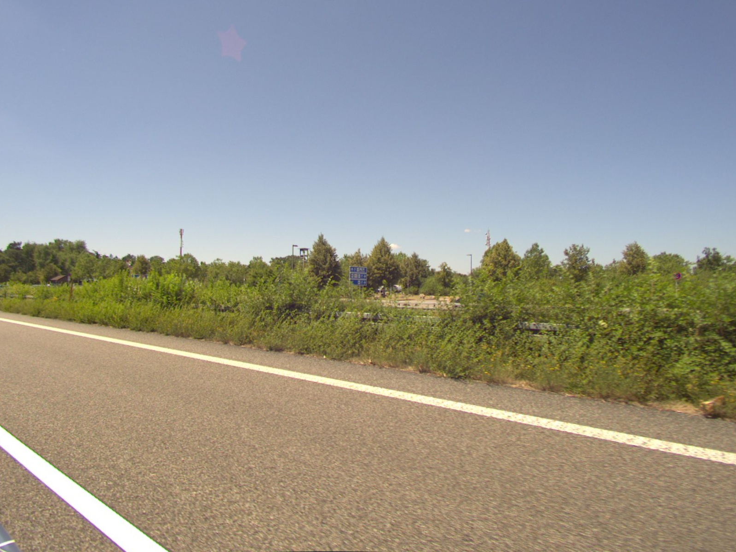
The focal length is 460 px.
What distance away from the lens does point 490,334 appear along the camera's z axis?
7.80 metres

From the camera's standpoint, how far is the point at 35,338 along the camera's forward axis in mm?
11417

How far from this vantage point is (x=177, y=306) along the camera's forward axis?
13577 millimetres

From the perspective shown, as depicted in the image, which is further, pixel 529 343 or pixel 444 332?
pixel 444 332

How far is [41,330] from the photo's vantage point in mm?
13514

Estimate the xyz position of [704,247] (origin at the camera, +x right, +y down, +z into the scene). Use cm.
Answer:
(3388, -278, 4925)

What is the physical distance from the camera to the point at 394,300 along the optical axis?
9.70 meters

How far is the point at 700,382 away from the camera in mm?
5620

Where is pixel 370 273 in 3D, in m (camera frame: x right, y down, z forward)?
(0.26, -0.32, 59.42)

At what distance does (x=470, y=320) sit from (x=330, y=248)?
57.9 m

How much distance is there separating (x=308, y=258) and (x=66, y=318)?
155ft

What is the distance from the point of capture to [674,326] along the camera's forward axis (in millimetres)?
6598

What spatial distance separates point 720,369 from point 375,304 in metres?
5.80

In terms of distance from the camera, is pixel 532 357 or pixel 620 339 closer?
pixel 620 339

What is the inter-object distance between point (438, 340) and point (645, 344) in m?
2.91

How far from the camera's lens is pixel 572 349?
22.6ft

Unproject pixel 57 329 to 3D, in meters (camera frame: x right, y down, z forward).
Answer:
(-9.88, 1.64, 13.88)

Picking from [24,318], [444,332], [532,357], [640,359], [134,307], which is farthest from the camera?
[24,318]

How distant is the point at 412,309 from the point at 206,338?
5209mm

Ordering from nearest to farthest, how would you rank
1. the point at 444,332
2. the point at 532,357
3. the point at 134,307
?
the point at 532,357
the point at 444,332
the point at 134,307

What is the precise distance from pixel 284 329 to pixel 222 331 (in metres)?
2.39

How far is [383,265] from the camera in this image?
2567 inches

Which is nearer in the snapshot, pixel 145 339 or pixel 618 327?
pixel 618 327
